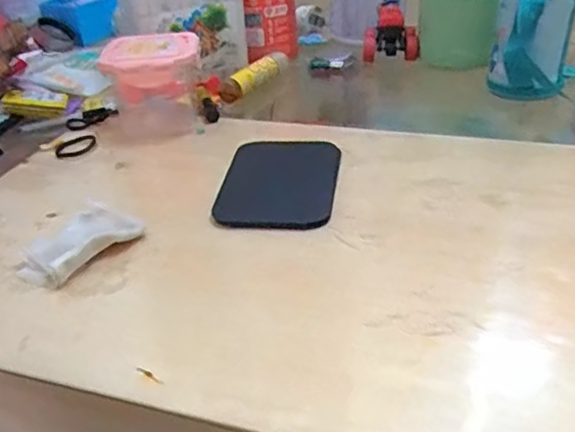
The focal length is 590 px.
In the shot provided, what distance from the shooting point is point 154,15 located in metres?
0.78

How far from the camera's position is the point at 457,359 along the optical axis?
390 millimetres

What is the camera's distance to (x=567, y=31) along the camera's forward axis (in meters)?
0.69

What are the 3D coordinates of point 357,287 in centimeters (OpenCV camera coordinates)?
(5.4, 5.5, 45.3)

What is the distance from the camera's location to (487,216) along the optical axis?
520mm

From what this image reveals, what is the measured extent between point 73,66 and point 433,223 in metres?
0.63

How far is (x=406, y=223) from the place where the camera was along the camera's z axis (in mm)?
521

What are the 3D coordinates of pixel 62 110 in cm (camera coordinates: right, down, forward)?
(-30.1, -14.2, 78.8)

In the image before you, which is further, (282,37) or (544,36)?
(282,37)

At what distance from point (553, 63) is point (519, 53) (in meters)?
0.04

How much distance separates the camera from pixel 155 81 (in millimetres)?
655

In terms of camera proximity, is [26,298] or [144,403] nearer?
[144,403]

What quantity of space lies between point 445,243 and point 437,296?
2.49 inches

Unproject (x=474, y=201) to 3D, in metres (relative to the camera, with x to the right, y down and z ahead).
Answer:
(0.172, -0.013, 0.544)

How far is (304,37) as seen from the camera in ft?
3.26

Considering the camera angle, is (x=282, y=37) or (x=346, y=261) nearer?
(x=346, y=261)

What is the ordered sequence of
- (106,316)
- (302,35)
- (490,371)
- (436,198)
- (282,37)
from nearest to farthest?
1. (490,371)
2. (106,316)
3. (436,198)
4. (282,37)
5. (302,35)

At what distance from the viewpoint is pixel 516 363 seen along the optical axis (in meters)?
0.39

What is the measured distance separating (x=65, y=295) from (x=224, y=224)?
15.1 centimetres

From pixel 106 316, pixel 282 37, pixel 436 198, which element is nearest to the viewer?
pixel 106 316

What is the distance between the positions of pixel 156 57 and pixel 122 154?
0.388ft

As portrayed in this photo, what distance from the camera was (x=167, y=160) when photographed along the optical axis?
673 millimetres

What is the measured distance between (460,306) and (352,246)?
10.8cm
